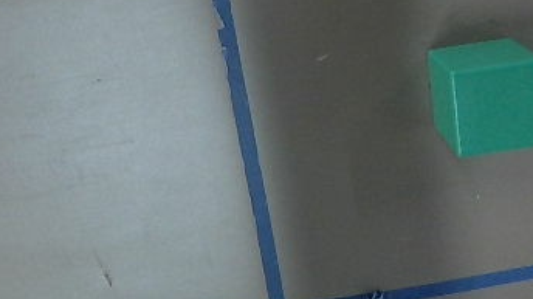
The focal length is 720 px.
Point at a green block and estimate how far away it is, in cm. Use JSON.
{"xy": [487, 85], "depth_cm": 36.7}
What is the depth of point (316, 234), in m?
0.45
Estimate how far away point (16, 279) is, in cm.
44.8
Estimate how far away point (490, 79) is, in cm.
36.6
